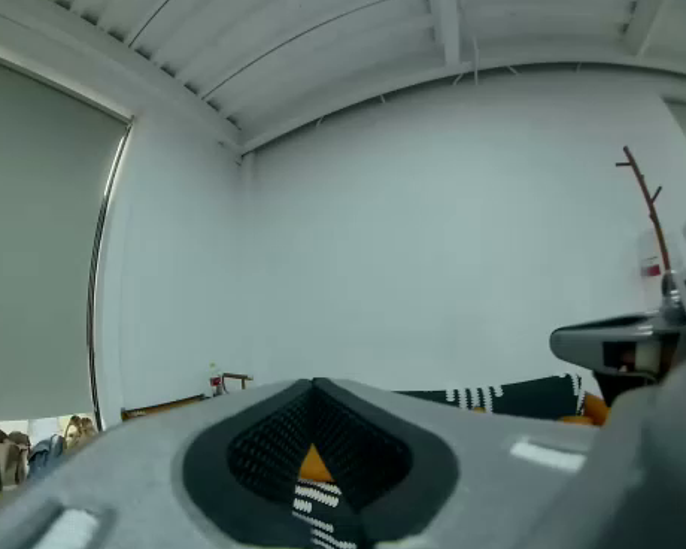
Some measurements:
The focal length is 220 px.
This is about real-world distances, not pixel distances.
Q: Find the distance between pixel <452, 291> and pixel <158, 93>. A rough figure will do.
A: 227 cm
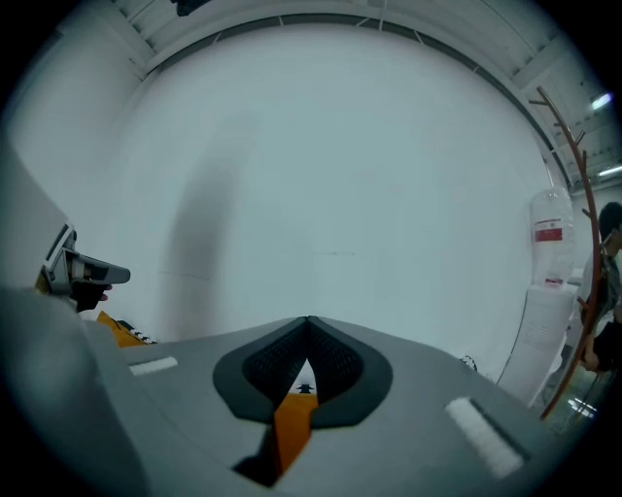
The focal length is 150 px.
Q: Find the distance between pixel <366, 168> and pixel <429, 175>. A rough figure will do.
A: 20 cm
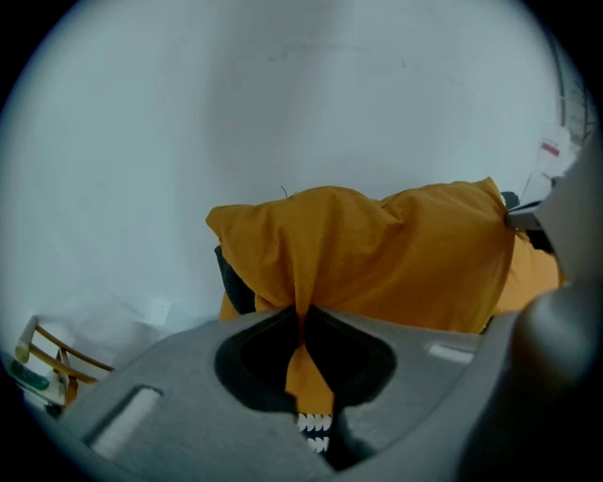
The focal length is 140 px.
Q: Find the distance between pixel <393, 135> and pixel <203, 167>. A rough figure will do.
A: 31 cm
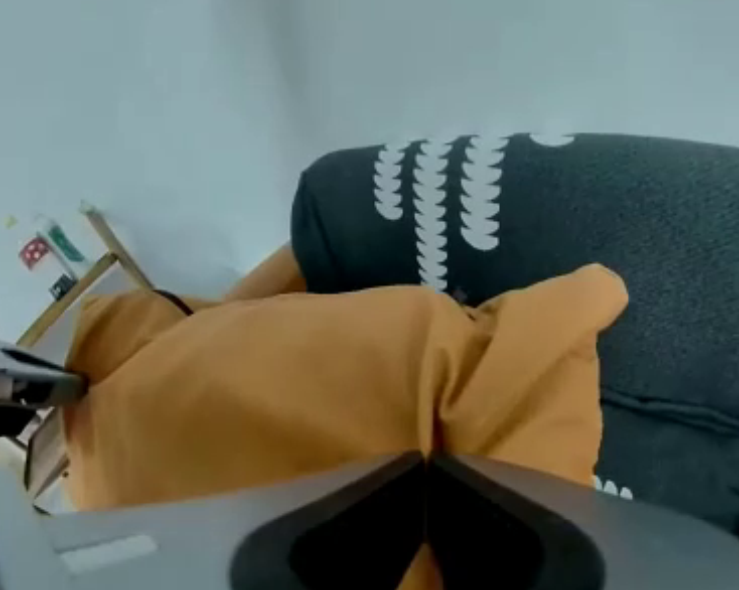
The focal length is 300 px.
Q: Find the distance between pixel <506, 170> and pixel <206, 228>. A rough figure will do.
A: 103 cm
